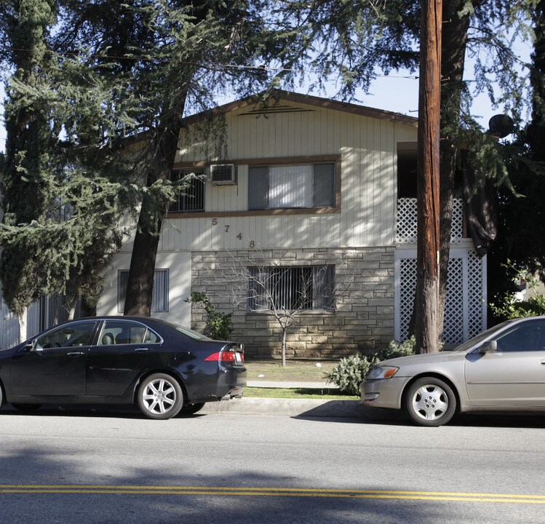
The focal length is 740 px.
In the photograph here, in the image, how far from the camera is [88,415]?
11469 mm

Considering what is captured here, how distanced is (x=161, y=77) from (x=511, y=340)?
962 cm

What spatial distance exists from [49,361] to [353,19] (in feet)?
29.7

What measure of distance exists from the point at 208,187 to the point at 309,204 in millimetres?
2809

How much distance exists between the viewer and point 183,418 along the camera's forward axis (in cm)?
1112

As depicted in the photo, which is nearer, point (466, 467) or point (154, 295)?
point (466, 467)

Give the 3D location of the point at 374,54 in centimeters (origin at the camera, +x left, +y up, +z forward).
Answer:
(-270, 549, 1972)

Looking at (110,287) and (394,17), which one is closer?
(394,17)

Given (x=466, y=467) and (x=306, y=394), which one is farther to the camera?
(x=306, y=394)

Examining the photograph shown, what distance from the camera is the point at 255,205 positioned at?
19.9 m

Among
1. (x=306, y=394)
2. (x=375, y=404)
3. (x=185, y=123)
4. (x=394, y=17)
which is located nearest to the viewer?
(x=375, y=404)

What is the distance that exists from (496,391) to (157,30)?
1067 centimetres

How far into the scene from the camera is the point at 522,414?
10.3m

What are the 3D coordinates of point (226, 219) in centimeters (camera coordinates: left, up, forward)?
(123, 114, 1997)

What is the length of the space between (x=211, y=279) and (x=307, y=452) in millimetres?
12173

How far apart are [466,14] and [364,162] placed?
15.0 ft

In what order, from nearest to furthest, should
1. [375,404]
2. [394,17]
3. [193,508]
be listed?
1. [193,508]
2. [375,404]
3. [394,17]

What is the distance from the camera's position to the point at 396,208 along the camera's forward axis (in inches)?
755

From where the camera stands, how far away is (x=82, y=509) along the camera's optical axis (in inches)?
225

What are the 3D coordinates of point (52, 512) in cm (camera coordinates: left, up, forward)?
(167, -190, 563)

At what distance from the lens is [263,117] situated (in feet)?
65.5

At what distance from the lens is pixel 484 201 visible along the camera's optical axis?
59.9ft

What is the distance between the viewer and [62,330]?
11.3m
